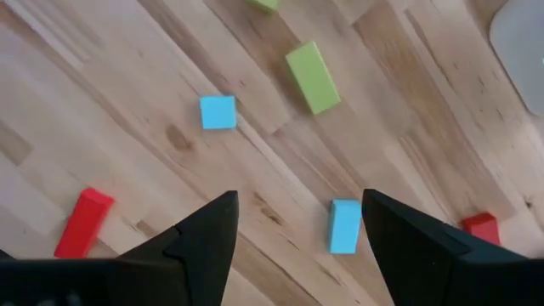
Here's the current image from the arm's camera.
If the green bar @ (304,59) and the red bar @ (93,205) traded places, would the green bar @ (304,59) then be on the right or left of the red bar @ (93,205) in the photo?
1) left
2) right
1

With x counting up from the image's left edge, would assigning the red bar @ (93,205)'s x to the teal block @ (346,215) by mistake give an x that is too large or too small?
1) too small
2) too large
1

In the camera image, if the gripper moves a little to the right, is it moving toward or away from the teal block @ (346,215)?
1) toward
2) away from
1

